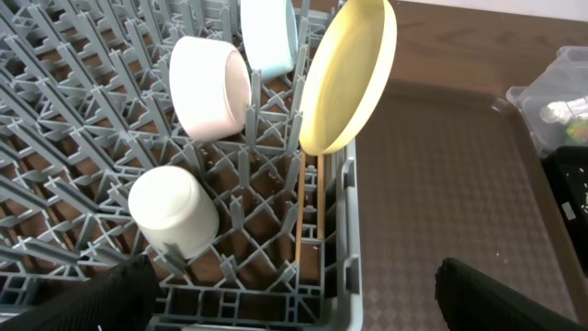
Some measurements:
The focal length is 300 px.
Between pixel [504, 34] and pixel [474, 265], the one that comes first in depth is pixel [474, 265].
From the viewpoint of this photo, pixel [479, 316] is 0.076 m away.
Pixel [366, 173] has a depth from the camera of 0.404 m.
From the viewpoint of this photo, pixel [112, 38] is 0.451 m away.
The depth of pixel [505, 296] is 0.068 m.
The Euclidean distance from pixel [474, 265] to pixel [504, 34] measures 0.499 m.
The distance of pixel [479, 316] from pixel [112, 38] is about 0.550 m.
